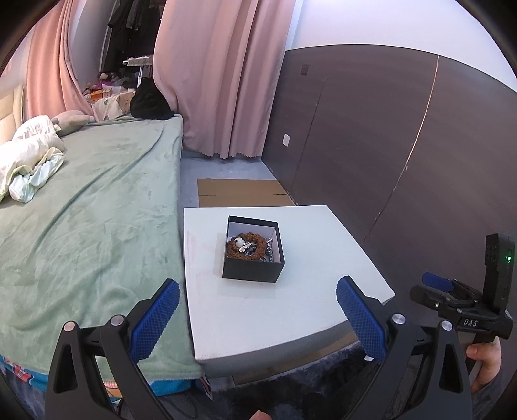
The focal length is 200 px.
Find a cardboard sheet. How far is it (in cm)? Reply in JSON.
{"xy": [216, 193], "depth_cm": 140.4}
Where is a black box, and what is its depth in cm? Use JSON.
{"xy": [236, 268], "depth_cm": 34.0}
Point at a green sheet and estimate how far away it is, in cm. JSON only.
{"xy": [94, 245], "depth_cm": 32.3}
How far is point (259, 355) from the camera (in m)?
0.295
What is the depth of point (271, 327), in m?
0.294
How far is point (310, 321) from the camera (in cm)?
31.3
